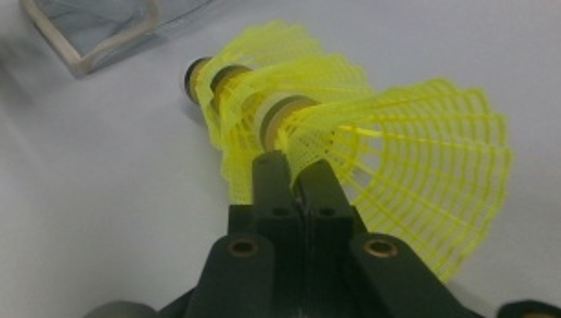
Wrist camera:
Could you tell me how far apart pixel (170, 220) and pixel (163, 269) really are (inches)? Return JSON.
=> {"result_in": 0.9}
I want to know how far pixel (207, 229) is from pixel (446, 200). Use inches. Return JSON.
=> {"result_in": 3.6}
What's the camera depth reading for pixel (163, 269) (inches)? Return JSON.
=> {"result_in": 6.1}
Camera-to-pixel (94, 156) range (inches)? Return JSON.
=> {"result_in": 8.2}
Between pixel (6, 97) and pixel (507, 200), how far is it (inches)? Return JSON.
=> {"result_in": 11.9}
